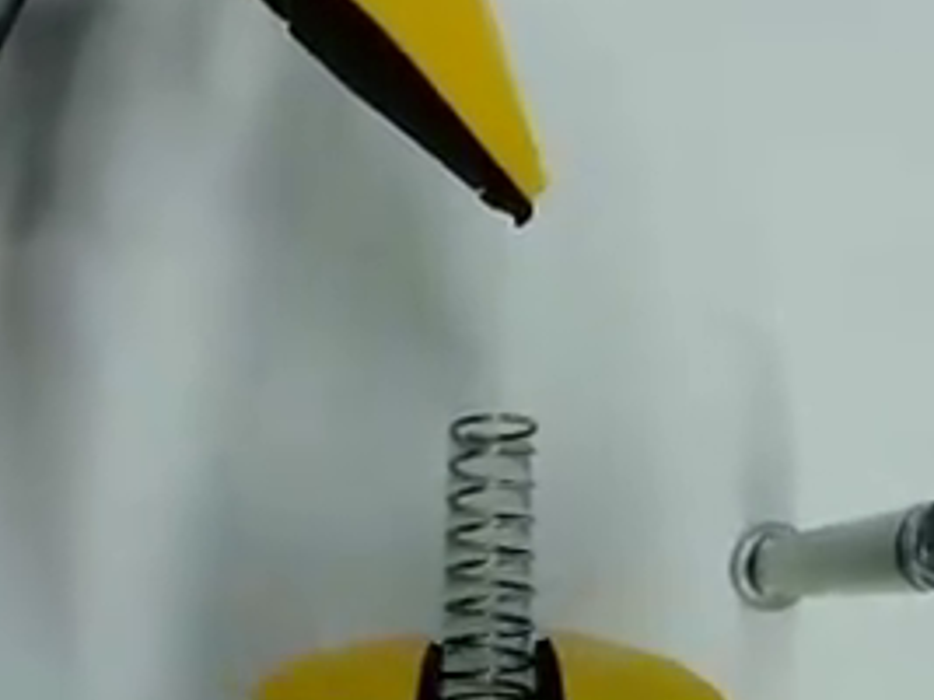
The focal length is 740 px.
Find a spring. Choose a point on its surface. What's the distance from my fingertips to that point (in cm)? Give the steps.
Where the fingertips would meet: pixel (482, 661), depth ~ 12.5 cm
Spring: pixel (491, 446), depth ~ 13.0 cm
Ahead = object depth - fingertip depth = 13.0 - 12.5 = 0.5 cm
Right of the fingertips ~ 0.1 cm
Down from the fingertips ~ -4.0 cm
Straight-line distance = sqrt(ahead**2 + right**2 + down**2) = sqrt(0.5**2 + 0.1**2 + (-4.0)**2) = 4.0 cm
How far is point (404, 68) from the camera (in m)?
0.090
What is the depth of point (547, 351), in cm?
14.4
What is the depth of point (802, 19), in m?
0.178
